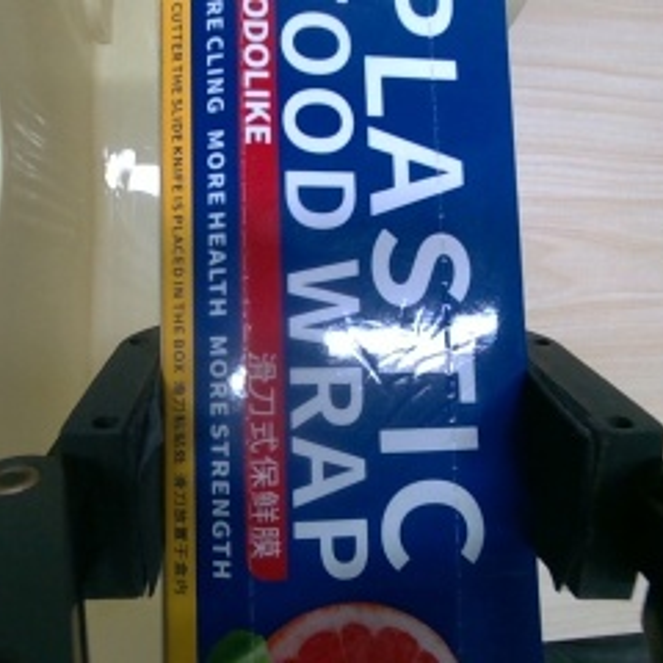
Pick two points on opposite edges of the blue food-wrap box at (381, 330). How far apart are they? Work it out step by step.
Real size: about 5.7 cm
Endpoints: (165, 332), (524, 330)
Size in pixels = sqrt((524 - 165)^2 + (332 - 330)^2) = 359 px
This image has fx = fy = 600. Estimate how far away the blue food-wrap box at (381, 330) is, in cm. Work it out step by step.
Depth = focal length * real size / size in pixels = 600 * 5.7 / 359 = 9.5 cm
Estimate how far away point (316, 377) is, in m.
0.092
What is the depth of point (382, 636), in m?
0.087
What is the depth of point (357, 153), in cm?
9.7
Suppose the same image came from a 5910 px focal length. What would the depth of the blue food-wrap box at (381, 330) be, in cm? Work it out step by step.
Depth = focal length * real size / size in pixels = 5910 * 5.7 / 359 = 93.8 cm
